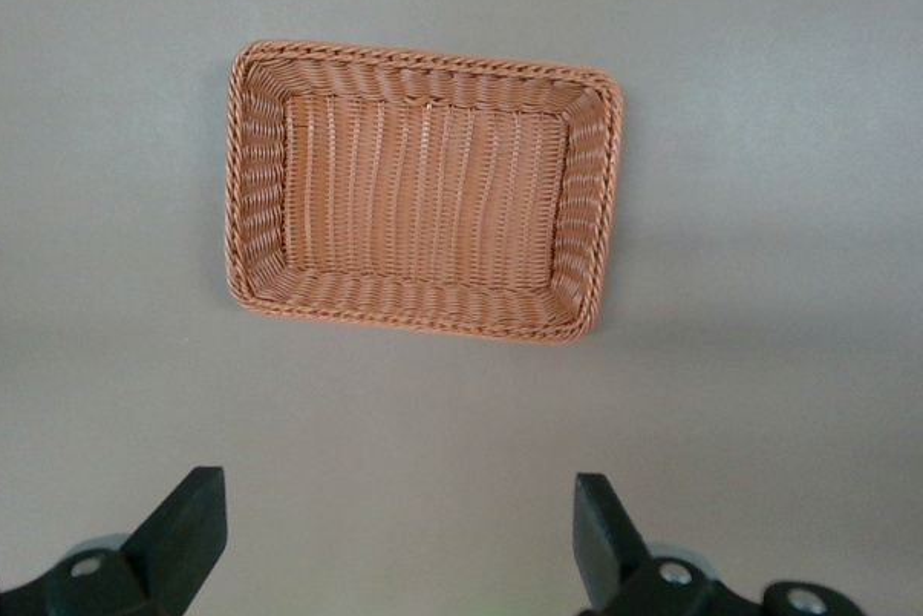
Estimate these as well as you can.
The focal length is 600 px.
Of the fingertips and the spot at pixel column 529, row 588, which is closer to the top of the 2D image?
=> the fingertips
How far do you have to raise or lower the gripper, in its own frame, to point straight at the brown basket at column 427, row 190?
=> up 11.4 centimeters
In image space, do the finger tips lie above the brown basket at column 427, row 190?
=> no
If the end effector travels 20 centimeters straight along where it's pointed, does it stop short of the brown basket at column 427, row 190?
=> yes
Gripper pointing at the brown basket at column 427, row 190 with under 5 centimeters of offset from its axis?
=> no
